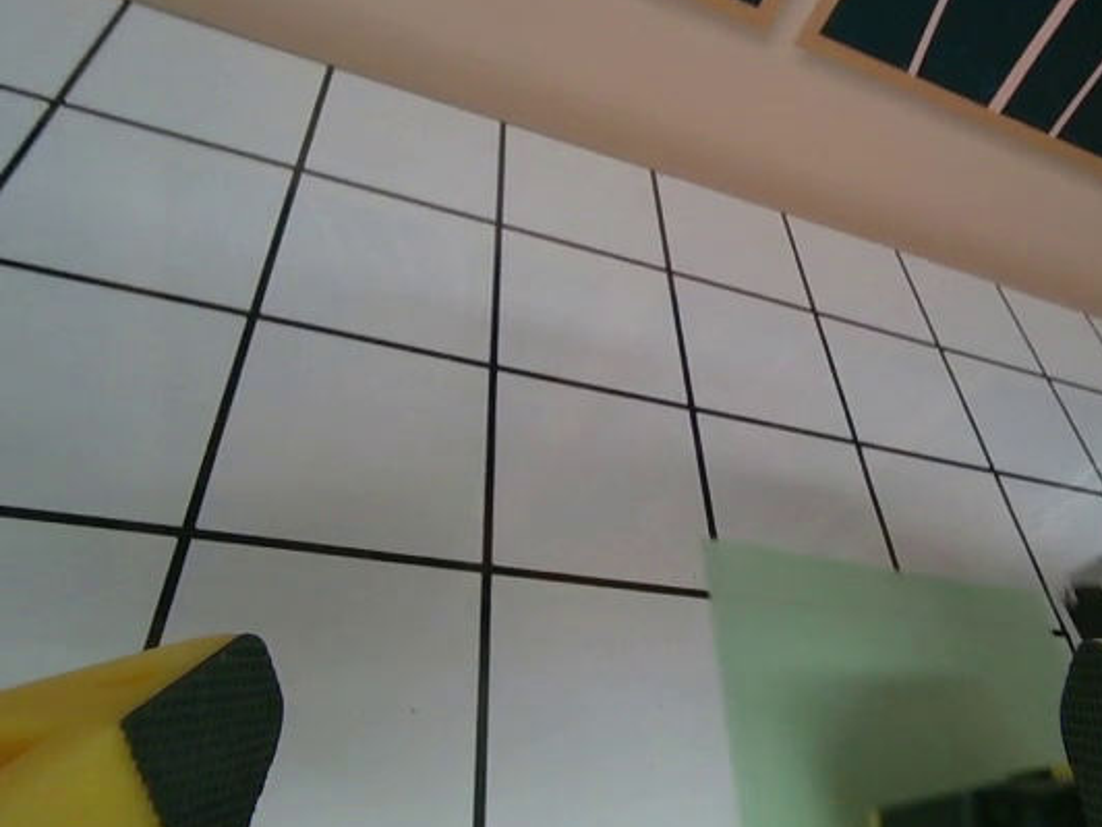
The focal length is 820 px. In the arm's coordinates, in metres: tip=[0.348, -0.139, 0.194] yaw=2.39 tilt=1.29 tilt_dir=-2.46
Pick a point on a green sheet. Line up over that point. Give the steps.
Green sheet: pixel (877, 685)
Where the gripper would land: below the picture
Offset right in the picture ≈ 0.184 m
Offset up in the picture ≈ 0.115 m
Picture right, in the arm's axes = (cos(yaw), sin(yaw)) = (cos(2.39), sin(2.39)) = (-0.731, 0.683)
Picture up, in the arm's axes = (-sin(yaw), cos(yaw)) = (-0.683, -0.731)
Move = offset right · picture right + offset up · picture up = 0.184 · (-0.731, 0.683) + 0.115 · (-0.683, -0.731) = (-0.213, 0.042) m
New position = tip + move = (0.348, -0.139) + (-0.213, 0.042) = (0.135, -0.097) m
Length of the move = √((-0.213)² + 0.042²) = 0.217 m
Already lined up (within 0.02 m)? 0.217 ≥ 0.02, so no
